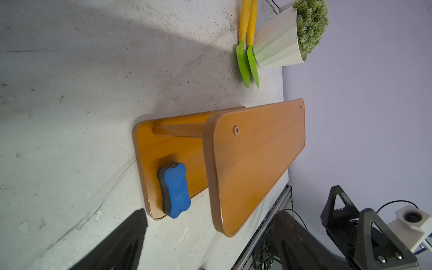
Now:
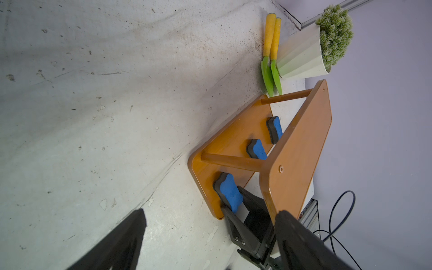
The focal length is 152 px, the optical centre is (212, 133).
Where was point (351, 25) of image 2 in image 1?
[327, 11]
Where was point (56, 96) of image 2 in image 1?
out of view
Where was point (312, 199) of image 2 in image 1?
[287, 185]
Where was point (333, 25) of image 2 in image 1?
[310, 10]
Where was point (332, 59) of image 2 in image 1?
[308, 47]
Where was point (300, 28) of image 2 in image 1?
[278, 13]
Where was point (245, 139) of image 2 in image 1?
hidden
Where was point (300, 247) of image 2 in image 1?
on the gripper
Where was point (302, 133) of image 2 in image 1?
[275, 127]
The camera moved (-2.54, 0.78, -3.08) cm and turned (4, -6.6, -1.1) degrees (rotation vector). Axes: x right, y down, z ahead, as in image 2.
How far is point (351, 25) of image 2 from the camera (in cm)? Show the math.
In image 1: (327, 11)
Lens distortion: small, but non-square pixels can throw off triangulation
Estimated depth: about 37.7 cm
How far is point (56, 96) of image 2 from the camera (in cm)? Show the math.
In image 1: out of view, so can't triangulate
Estimated depth: about 15.6 cm
